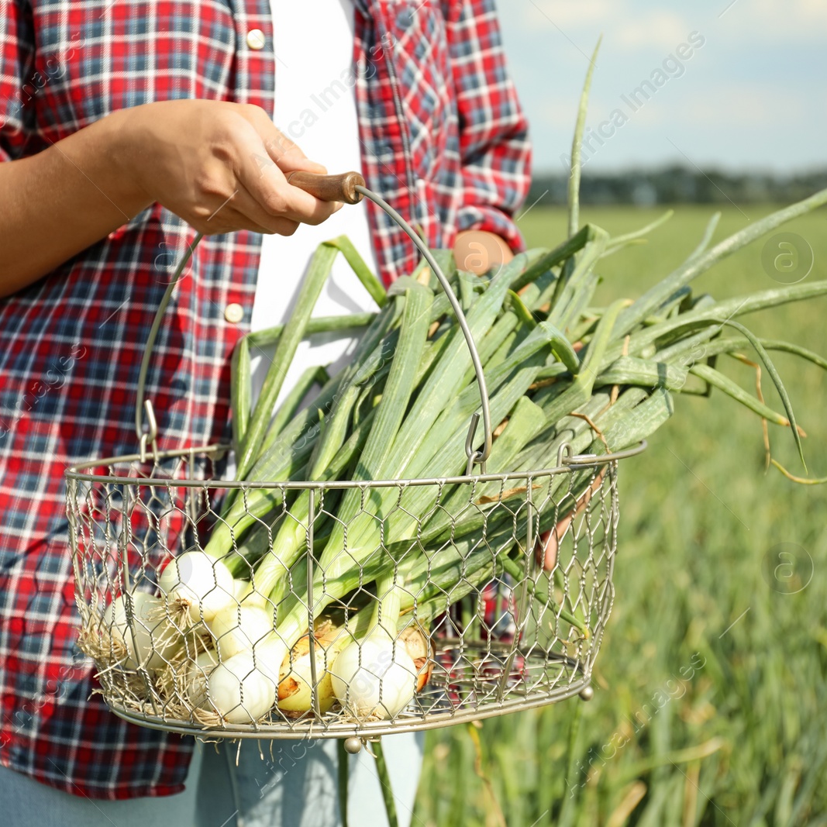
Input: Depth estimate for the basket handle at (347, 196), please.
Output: It's about 89.0 centimeters away.
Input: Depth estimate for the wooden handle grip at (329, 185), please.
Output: It's about 89.5 centimeters away.
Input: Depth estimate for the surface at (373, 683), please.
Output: It's about 93.0 centimeters away.
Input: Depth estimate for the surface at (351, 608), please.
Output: It's about 101.8 centimeters away.
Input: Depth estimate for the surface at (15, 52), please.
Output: It's about 112.6 centimeters away.
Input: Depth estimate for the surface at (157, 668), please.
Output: It's about 98.2 centimeters away.
